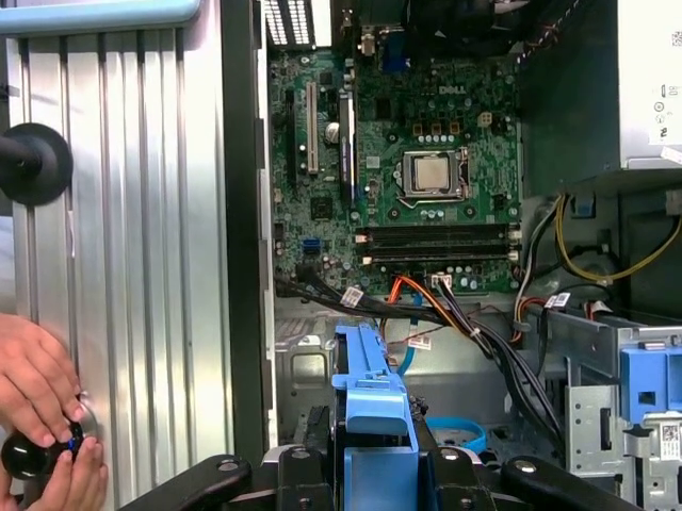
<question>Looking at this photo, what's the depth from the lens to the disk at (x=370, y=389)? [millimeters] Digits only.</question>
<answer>131</answer>
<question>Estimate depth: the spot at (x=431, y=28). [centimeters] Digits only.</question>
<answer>33.0</answer>
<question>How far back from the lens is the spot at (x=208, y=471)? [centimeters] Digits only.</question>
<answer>10.0</answer>
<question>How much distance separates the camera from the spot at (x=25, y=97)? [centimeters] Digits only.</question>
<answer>43.2</answer>
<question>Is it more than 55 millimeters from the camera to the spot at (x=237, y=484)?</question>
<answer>Yes.</answer>
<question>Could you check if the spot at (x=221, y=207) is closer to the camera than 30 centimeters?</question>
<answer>No.</answer>
